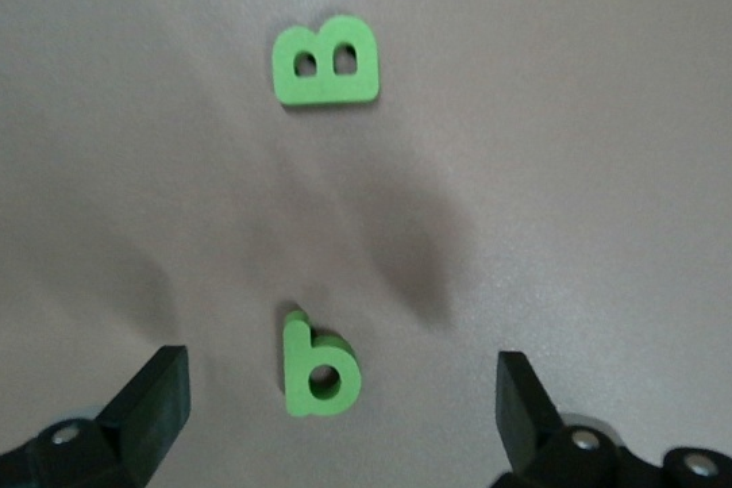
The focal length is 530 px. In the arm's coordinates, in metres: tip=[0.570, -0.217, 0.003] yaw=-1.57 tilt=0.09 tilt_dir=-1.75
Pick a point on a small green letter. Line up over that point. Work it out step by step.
Small green letter: at (305, 354)
Spot straight below the gripper: (343, 371)
Gap right in the picture ≈ -0.012 m
Gap up in the picture ≈ 0.006 m
Picture right, in the arm's axes = (cos(yaw), sin(yaw)) = (cos(-1.57), sin(-1.57)) = (0.001, -1.000)
Picture up, in the arm's axes = (-sin(yaw), cos(yaw)) = (1.000, 0.001)
Move = gap right × picture right + gap up × picture up = -0.012 × (0.001, -1.000) + 0.006 × (1.000, 0.001) = (0.006, 0.012) m
New position = tip + move = (0.570, -0.217) + (0.006, 0.012) = (0.576, -0.205) m
Distance to move = √(0.006² + 0.012²) = 0.013 m
Lined up already (within 0.02 m)? 0.013 < 0.02, so yes
